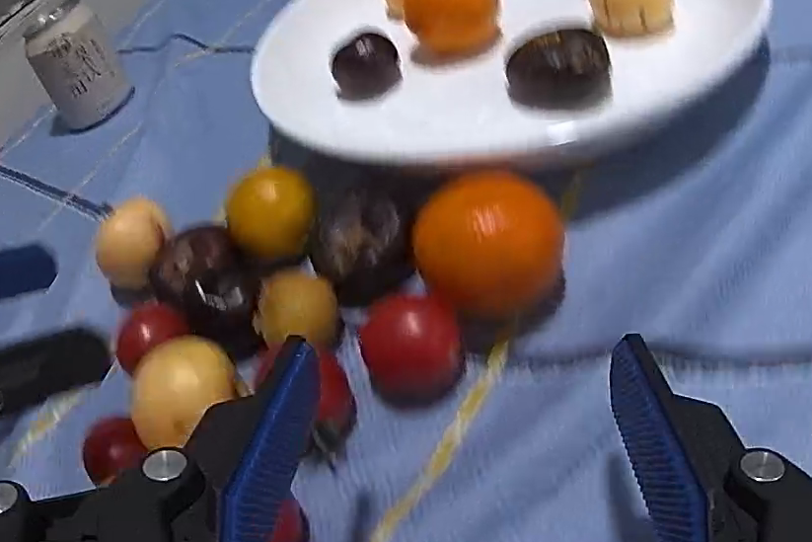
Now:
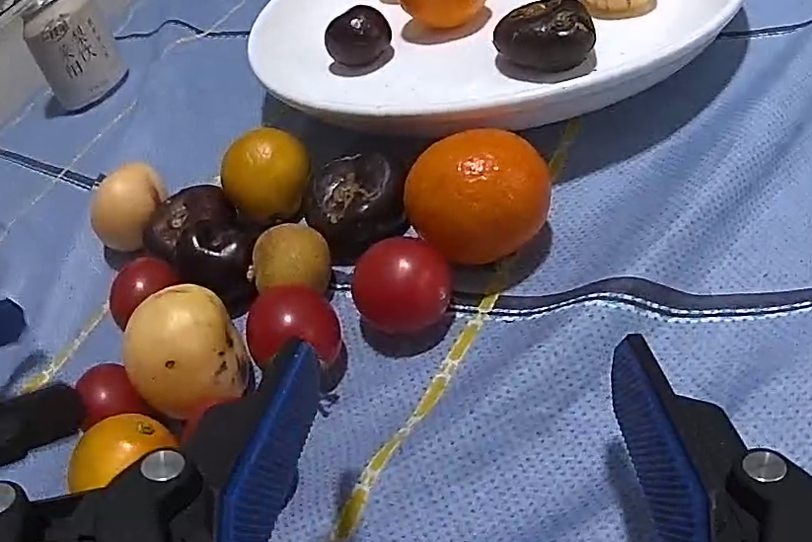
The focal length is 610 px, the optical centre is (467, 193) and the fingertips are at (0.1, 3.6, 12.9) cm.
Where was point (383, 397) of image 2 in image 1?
[393, 456]
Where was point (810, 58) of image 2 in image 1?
out of view
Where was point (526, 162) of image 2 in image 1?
[538, 204]
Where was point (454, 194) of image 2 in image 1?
[464, 239]
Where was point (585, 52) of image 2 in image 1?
[600, 82]
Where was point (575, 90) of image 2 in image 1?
[590, 124]
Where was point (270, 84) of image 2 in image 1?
[273, 117]
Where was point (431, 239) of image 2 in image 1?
[441, 289]
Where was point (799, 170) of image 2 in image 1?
out of view
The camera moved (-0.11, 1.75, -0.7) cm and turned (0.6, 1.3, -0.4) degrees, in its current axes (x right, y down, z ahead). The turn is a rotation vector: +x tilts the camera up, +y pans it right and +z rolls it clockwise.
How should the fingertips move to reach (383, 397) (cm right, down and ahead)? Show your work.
Match in image 1: (393, 456)
Lens distortion: too large to triangulate
Estimated depth ≈ 16.6 cm
Right of the camera ≈ -2.4 cm
Down from the camera ≈ 5.8 cm
Offset = (right, down, depth) - fingertips = (-2.4, 5.8, 16.6) - (0.1, 3.6, 12.9) = (-2.5, 2.2, 3.7) cm
Is that point where the fingertips would close? no
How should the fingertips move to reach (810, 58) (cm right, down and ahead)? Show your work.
Match in image 1: out of view, so can't triangulate
Estimated depth ≈ 22.2 cm
Right of the camera ≈ 14.4 cm
Down from the camera ≈ -5.7 cm
Offset = (right, down, depth) - fingertips = (14.4, -5.7, 22.2) - (0.1, 3.6, 12.9) = (14.3, -9.3, 9.3) cm
Is that point where the fingertips would close? no
